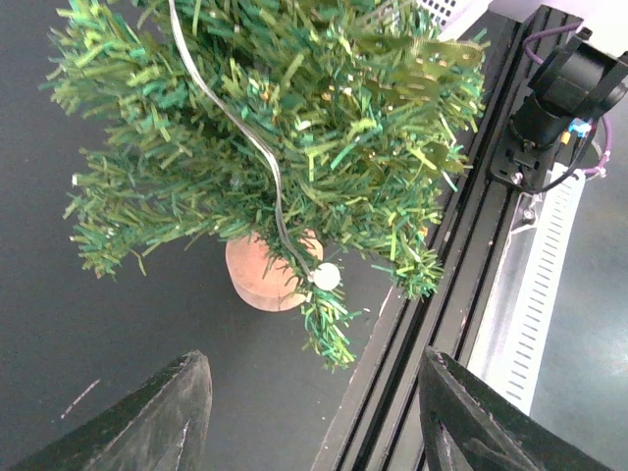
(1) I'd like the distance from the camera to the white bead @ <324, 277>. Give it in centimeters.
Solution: Depth: 22.0 cm.
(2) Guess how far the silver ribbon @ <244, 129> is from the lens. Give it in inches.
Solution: The depth is 5.5 in.
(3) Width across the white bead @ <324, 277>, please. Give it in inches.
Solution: About 0.6 in, judging by the image.
